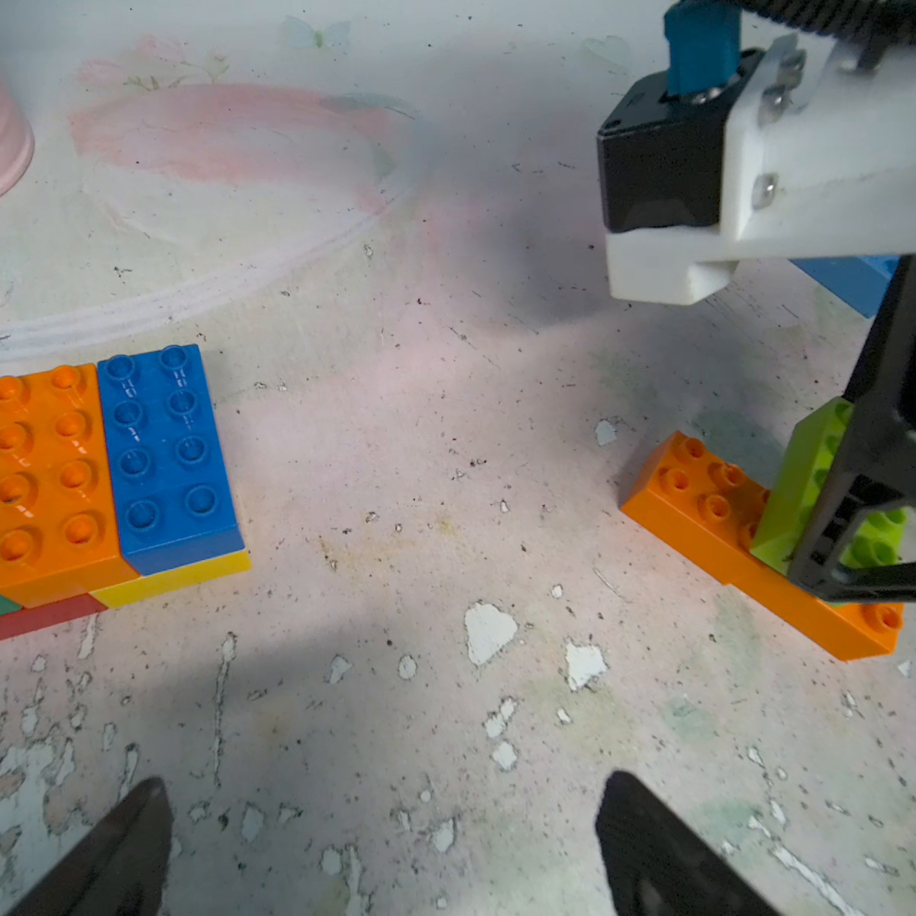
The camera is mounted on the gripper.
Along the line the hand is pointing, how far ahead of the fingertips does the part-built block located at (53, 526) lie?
Looks like 2.4 in.

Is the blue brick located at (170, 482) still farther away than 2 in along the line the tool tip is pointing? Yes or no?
Yes

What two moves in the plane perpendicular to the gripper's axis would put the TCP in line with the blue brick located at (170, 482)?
The gripper should go 2.5 in left and 0.9 in up.

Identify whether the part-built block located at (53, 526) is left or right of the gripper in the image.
Left, no doubt.

